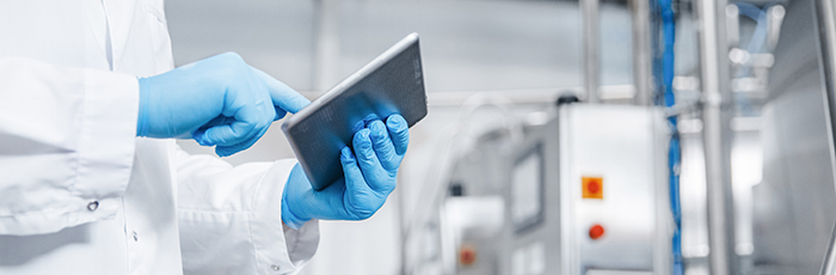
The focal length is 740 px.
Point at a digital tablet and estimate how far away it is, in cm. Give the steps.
Position in the image: (357, 109)
Endpoints: (297, 158), (419, 56)
Size in pixels = √((419 − 297)² + (158 − 56)²) = 159 px
True size ≈ 17.5 cm
Depth = focal length × true size / size in pixels = 740 × 17.5 / 159 = 81.4 cm
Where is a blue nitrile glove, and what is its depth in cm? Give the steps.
Position in the image: (214, 103)
Endpoints: (140, 107), (309, 101)
Size in pixels = √((309 − 140)² + (107 − 101)²) = 169 px
True size ≈ 17.5 cm
Depth = focal length × true size / size in pixels = 740 × 17.5 / 169 = 76.6 cm
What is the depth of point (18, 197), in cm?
67.2
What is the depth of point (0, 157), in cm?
67.3
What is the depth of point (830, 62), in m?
0.984
